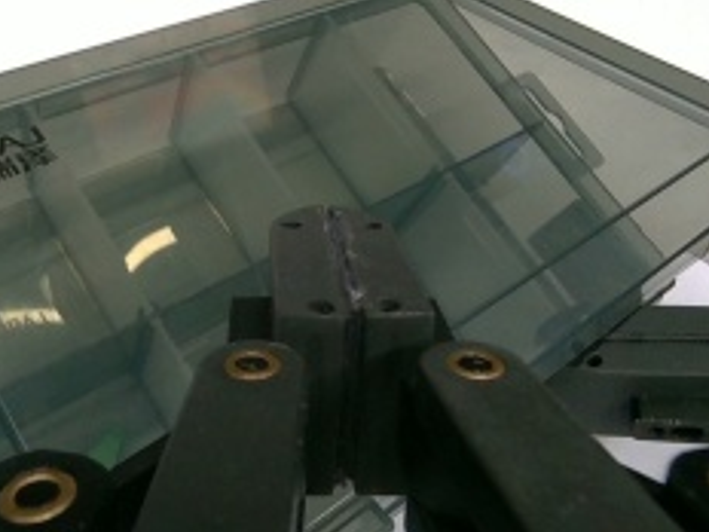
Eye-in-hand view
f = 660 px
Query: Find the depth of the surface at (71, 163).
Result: I'd say 18.7 cm.
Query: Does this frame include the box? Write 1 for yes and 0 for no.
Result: 1
